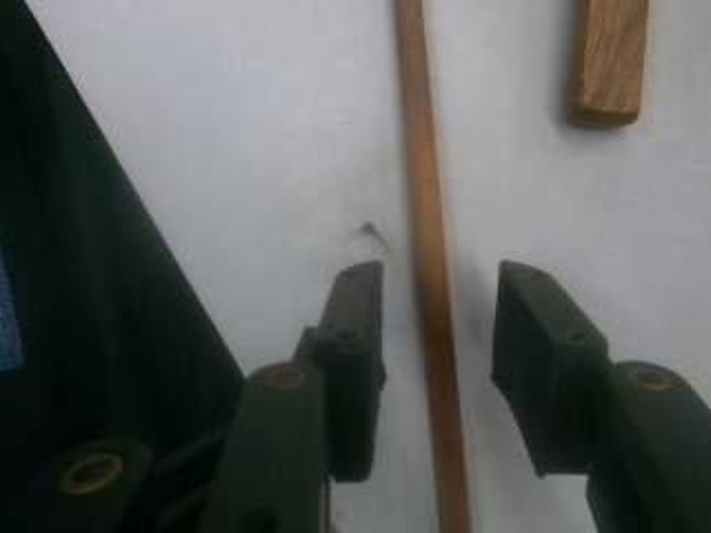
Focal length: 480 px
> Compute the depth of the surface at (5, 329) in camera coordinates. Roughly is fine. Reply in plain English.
That's 15 cm.
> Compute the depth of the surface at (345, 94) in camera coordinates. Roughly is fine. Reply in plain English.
That's 12 cm.
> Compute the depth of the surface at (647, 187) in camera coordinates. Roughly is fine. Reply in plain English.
That's 11 cm.
